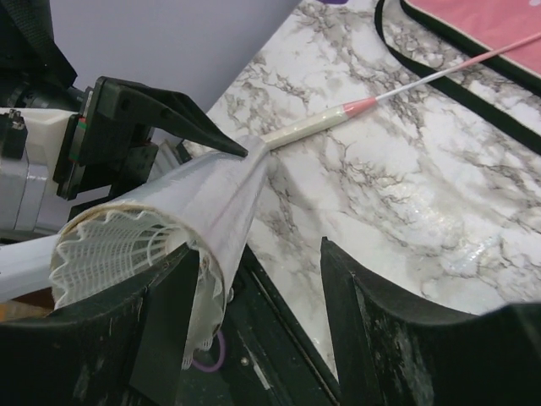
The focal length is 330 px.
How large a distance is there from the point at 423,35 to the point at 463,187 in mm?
234

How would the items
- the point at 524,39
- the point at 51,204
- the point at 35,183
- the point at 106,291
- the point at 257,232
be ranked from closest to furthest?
the point at 106,291, the point at 35,183, the point at 524,39, the point at 257,232, the point at 51,204

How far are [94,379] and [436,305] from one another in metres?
0.07

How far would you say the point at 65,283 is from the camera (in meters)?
0.12

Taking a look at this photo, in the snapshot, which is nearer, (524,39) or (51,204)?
(524,39)

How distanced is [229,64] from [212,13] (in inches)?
4.04

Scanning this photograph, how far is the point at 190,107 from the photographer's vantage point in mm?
282

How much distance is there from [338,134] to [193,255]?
1.325 ft

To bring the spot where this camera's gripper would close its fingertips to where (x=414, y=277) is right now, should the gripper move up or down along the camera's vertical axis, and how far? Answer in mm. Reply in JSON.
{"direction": "down", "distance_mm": 66}

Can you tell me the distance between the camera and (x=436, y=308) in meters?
0.08

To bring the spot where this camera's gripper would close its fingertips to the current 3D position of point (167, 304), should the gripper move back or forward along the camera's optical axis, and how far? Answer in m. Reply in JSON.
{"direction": "back", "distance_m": 0.046}

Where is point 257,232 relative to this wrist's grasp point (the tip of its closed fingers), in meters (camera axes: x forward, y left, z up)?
(0.376, 0.018, -0.024)

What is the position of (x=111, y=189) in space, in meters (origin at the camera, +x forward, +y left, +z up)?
(0.271, 0.132, 0.013)

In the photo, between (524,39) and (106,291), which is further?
(524,39)

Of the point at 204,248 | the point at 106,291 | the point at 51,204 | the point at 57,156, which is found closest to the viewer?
the point at 106,291

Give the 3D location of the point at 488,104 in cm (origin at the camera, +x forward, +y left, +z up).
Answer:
(39.3, -25.8, 12.0)

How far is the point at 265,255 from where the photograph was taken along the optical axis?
505 millimetres

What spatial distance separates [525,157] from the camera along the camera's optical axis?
0.36 m

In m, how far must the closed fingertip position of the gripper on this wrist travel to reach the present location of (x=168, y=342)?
0.06

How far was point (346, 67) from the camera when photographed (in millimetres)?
522

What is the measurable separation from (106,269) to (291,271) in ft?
1.19

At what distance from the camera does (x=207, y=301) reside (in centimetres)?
12.6

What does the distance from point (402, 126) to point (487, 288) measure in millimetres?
223

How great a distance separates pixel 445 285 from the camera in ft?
1.20

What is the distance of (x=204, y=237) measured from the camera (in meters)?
0.12

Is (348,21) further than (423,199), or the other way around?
(348,21)

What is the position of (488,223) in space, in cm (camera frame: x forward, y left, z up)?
(36.1, -23.7, -2.1)
